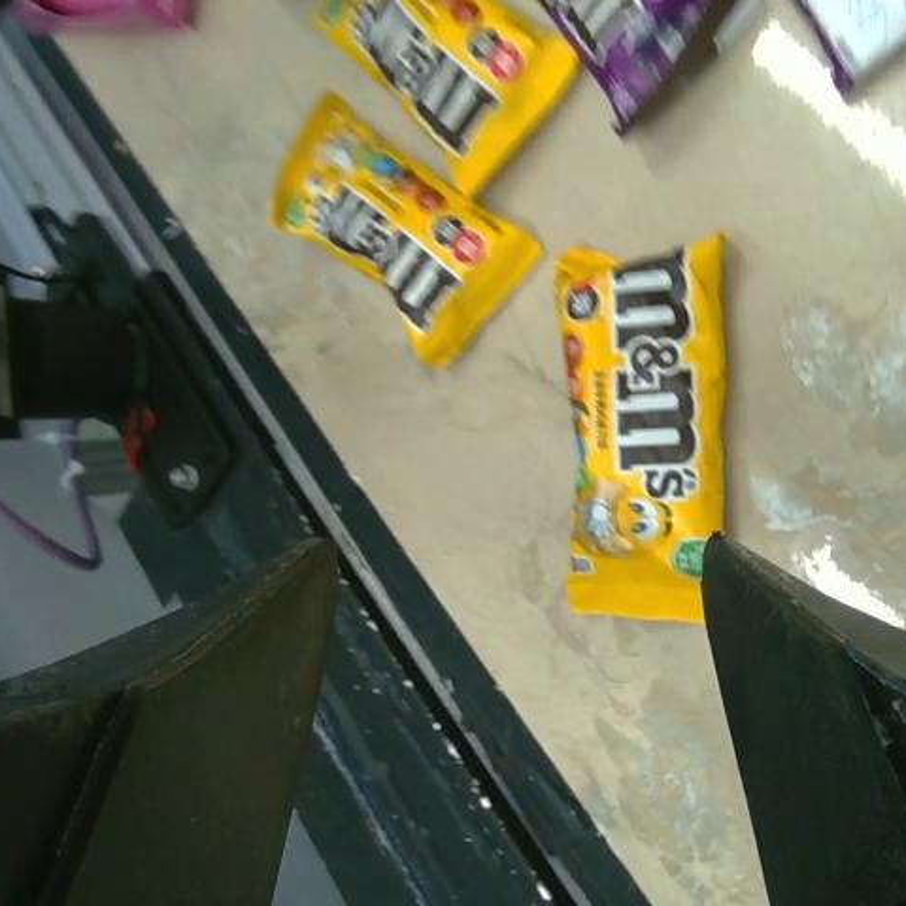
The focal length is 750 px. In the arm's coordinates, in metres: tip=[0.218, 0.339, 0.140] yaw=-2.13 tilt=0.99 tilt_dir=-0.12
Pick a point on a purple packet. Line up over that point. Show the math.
Purple packet: at (861, 33)
Where the gripper would land: (695, 516)
Error right in the image ≈ 0.049 m
Error up in the image ≈ 0.139 m
Image right, in the arm's axes = (cos(yaw), sin(yaw)) = (cos(-2.13), sin(-2.13)) = (-0.531, -0.848)
Image up, in the arm's axes = (-sin(yaw), cos(yaw)) = (0.848, -0.531)
Move = error right * image right + error up * image up = 0.049 * (-0.531, -0.848) + 0.139 * (0.848, -0.531) = (0.092, -0.115) m
Goal = tip + move = (0.218, 0.339) + (0.092, -0.115) = (0.310, 0.224) m
Distance to move = sqrt(0.092^2 + (-0.115)^2) = 0.147 m
Lined up before moving (within 0.02 m)? 0.147 >= 0.02, so no
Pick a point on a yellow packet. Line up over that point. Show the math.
Yellow packet: at (452, 263)
Where the gripper would land: (695, 516)
Error right in the image ≈ -0.094 m
Error up in the image ≈ 0.091 m
Image right, in the arm's axes = (cos(yaw), sin(yaw)) = (cos(-2.13), sin(-2.13)) = (-0.531, -0.848)
Image up, in the arm's axes = (-sin(yaw), cos(yaw)) = (0.848, -0.531)
Move = error right * image right + error up * image up = -0.094 * (-0.531, -0.848) + 0.091 * (0.848, -0.531) = (0.127, 0.031) m
Goal = tip + move = (0.218, 0.339) + (0.127, 0.031) = (0.345, 0.370) m
Distance to move = sqrt(0.127^2 + 0.031^2) = 0.131 m
Lined up before moving (within 0.02 m)? 0.131 >= 0.02, so no
